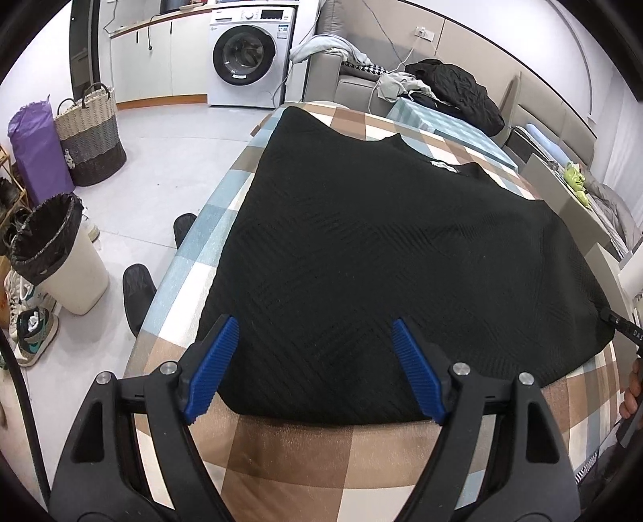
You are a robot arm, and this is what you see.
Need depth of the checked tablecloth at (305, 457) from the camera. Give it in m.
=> 0.105 m
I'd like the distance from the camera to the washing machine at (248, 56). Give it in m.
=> 1.346 m
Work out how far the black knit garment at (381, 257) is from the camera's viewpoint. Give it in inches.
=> 7.3 in
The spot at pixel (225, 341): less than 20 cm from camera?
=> yes
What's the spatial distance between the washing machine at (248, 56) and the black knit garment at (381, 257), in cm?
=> 194.0 cm
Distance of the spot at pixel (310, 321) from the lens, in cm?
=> 14.5 cm
